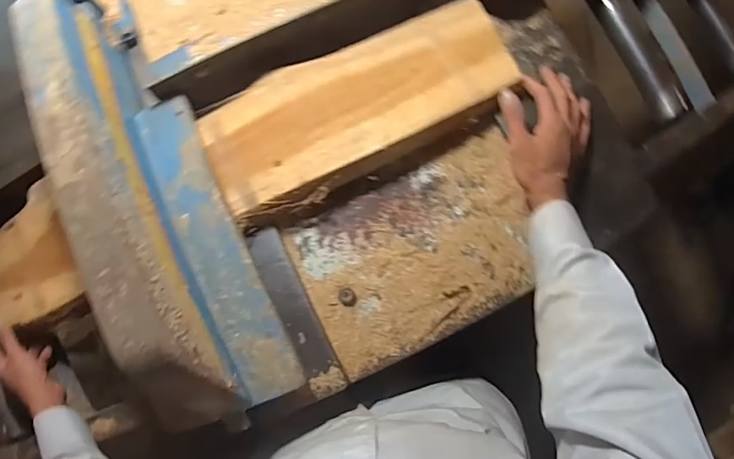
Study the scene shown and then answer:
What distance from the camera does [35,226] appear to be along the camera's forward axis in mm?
574

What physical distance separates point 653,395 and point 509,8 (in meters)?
0.55

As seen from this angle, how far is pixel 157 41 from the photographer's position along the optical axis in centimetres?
65.1

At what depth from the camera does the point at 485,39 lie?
0.61 m

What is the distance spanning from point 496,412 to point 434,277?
0.19 m

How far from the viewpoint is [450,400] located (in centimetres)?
60.0

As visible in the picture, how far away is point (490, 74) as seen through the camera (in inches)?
23.87

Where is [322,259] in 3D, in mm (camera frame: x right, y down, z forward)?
(-53, 36, 629)

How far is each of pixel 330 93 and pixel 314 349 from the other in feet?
0.98

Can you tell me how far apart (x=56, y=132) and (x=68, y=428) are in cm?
33.6

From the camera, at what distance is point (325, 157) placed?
0.60 meters

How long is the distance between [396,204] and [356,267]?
0.297ft

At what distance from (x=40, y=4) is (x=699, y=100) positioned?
88.0 centimetres

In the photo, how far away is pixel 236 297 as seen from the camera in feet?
1.85

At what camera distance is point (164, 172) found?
0.57 metres

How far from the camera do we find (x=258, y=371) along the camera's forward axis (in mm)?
551

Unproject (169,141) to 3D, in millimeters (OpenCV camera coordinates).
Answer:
(-230, -101, 570)

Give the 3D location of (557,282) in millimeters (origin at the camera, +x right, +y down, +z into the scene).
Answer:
(196, 57, 507)
